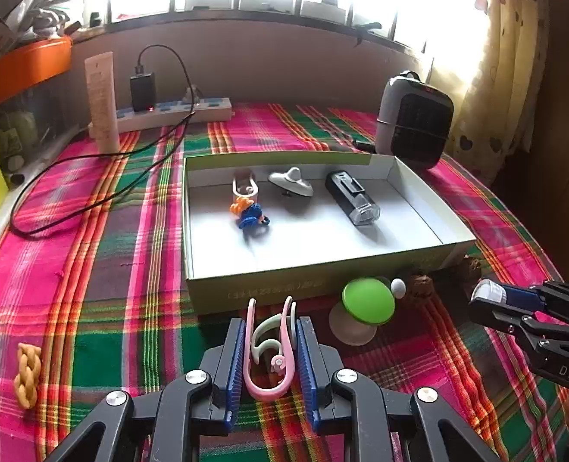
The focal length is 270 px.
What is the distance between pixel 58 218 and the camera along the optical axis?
0.646ft

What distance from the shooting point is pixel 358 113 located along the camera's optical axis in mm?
579

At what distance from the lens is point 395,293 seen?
150 millimetres

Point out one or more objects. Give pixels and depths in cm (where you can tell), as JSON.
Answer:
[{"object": "green disc", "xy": [368, 301], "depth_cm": 14.1}, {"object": "white hook", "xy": [290, 181], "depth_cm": 23.6}, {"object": "white ball", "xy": [398, 286], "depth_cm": 15.1}, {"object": "open green-sided box", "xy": [421, 189], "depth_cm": 26.1}, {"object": "trailing black cable", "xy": [77, 213]}, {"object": "power strip", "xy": [175, 114], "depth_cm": 37.9}]

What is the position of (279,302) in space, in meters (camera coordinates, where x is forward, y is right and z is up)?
(0.165, -0.003, -0.046)

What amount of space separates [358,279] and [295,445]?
0.10 meters

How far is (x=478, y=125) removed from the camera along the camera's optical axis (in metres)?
0.62

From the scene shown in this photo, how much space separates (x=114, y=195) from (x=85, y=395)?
0.19m

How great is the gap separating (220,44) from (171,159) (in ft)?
1.16

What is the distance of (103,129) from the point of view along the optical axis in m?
0.27

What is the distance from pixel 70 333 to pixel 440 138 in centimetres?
47.3

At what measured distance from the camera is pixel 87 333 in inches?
4.95

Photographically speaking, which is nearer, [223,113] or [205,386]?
[205,386]

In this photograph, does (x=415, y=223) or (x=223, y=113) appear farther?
(x=223, y=113)

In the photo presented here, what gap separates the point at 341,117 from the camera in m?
0.52

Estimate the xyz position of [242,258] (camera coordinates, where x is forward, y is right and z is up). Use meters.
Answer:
(0.189, -0.030, -0.020)

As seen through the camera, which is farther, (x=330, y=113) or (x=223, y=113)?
(x=330, y=113)

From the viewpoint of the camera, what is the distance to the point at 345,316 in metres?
0.15
